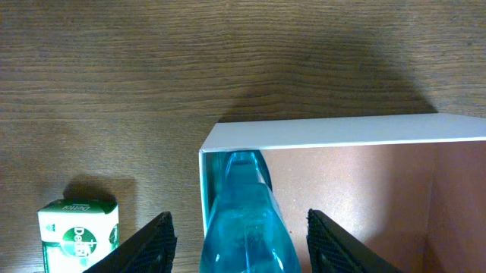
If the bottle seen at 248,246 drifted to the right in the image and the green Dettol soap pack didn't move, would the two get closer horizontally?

no

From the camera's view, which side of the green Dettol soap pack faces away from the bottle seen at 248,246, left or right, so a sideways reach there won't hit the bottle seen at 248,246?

left

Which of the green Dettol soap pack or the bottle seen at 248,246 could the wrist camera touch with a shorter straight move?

the bottle

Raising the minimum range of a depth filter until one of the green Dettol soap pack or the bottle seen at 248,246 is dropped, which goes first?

the bottle

